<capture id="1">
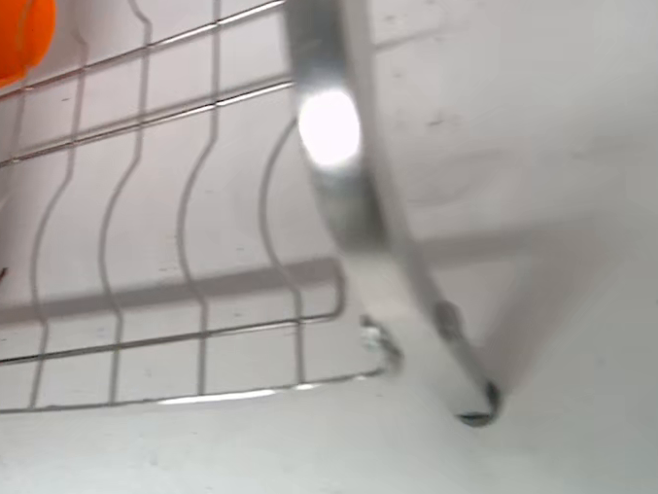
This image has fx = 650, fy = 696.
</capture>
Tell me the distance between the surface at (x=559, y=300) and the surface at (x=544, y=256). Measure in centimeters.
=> 1.5
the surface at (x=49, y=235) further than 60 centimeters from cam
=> no
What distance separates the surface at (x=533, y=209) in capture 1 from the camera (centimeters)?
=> 24.5
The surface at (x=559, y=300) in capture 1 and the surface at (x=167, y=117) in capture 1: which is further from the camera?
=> surface at (x=167, y=117) in capture 1
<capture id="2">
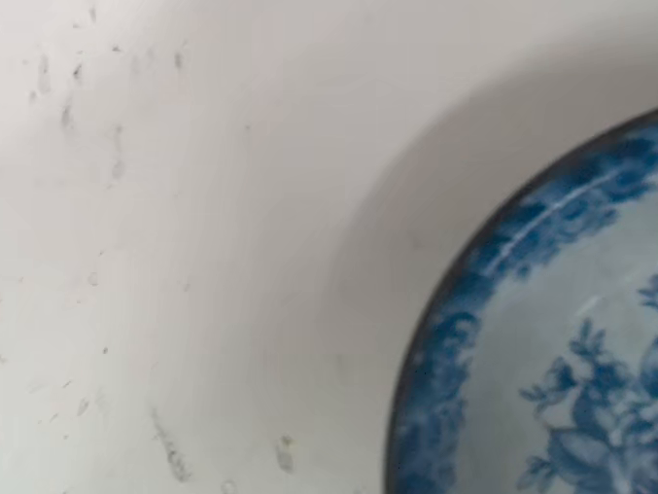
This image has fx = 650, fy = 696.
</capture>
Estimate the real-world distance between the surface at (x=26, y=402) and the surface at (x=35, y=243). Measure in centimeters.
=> 4.8
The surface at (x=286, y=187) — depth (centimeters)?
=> 18.7
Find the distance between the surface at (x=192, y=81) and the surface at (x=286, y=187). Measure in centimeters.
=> 4.8
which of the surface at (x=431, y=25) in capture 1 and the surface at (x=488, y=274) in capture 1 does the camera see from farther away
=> surface at (x=431, y=25) in capture 1
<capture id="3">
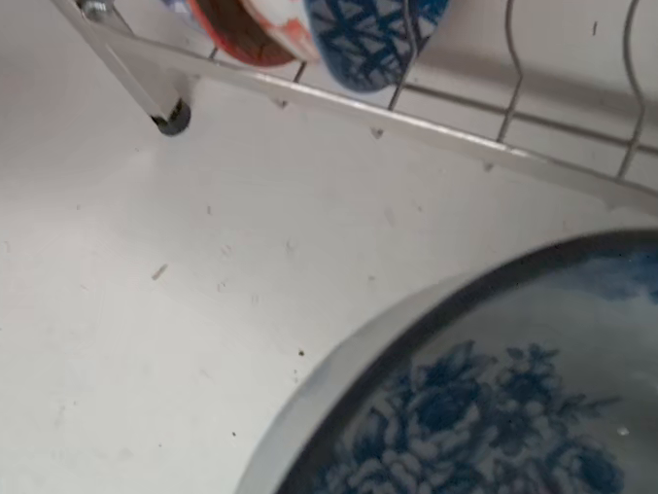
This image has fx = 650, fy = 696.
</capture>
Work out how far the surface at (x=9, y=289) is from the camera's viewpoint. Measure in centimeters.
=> 27.6
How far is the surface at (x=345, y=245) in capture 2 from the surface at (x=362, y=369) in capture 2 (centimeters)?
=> 3.0
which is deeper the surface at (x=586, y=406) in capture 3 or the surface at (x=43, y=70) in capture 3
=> surface at (x=43, y=70) in capture 3
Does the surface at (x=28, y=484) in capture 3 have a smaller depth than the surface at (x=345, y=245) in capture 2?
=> no
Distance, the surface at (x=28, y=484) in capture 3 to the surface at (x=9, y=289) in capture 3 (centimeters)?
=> 7.9
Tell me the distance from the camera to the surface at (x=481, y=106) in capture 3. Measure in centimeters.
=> 25.8
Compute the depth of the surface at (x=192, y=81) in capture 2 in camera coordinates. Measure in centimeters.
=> 20.2
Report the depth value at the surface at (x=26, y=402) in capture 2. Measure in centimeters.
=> 19.4
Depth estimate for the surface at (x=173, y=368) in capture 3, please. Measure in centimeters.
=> 25.5
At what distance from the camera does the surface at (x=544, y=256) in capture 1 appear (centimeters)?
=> 23.9
